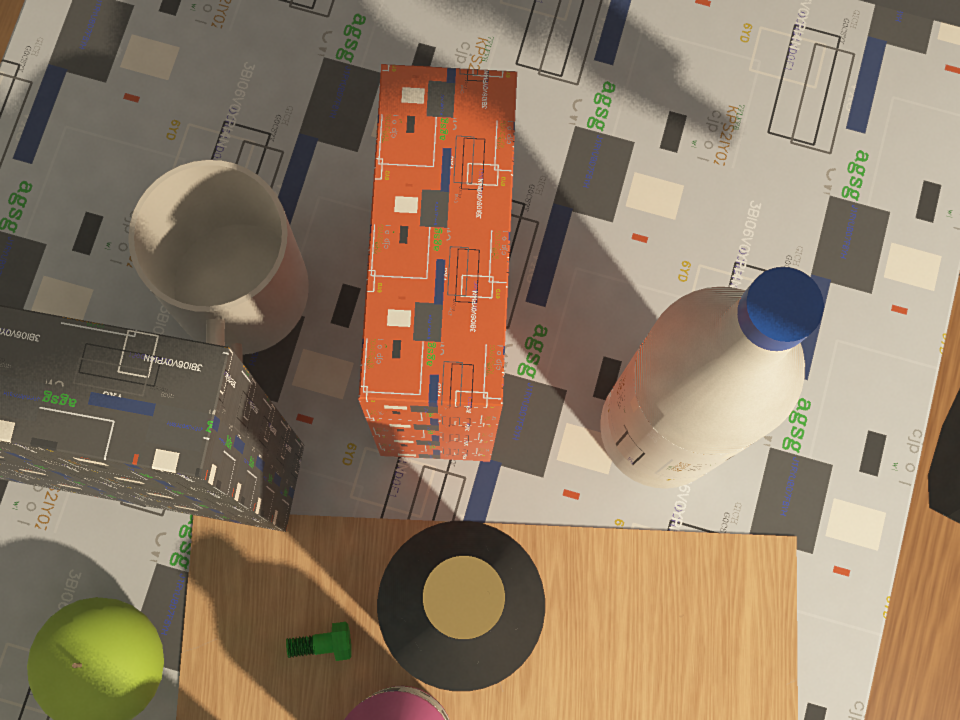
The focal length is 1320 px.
**Question:** how far between the box at (438,261) and the bolt at (323,643)
In mm, please. Just the number.
**Answer:** 260

**Question:** Judging from the image, how far is the bottle at (711,378) from pixel (133,504)? In mm, please. Just the number.
**Answer:** 380

**Question:** Based on this photo, what's the distance between pixel (262,214) and pixel (241,47)? In mm, please. Just the number.
**Answer:** 132

